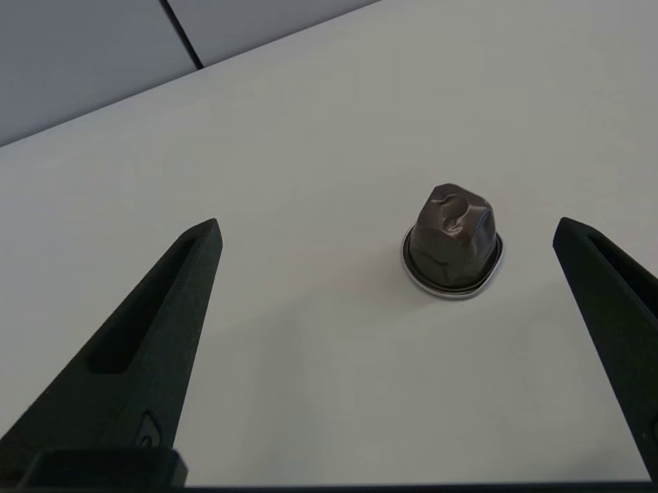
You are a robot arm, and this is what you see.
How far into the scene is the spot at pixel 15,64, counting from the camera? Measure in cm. Around 23.7 cm.
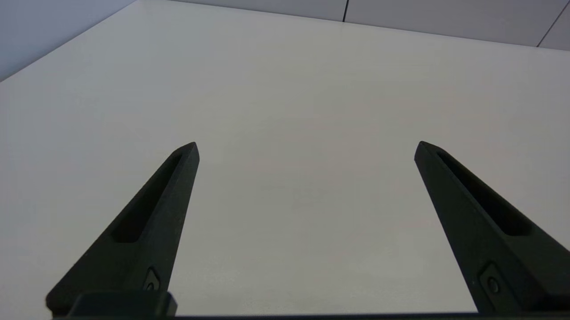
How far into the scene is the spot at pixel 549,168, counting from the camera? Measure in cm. Around 29.3 cm.
